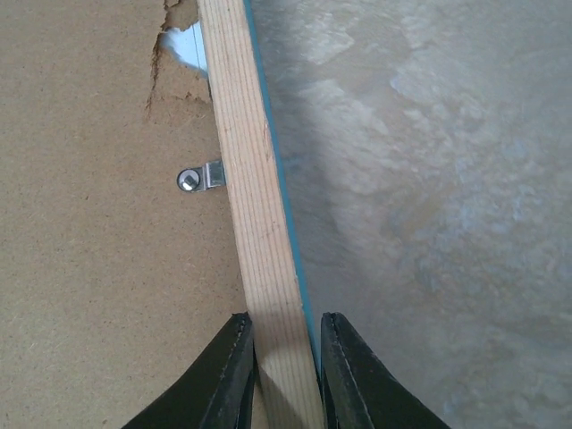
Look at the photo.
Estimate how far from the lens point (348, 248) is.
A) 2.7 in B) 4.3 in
B)
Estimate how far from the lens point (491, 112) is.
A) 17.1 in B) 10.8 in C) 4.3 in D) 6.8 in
C)
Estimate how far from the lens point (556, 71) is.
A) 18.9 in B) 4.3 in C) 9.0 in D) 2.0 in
B)
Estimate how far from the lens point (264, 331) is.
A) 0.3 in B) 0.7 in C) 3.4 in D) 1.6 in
C)
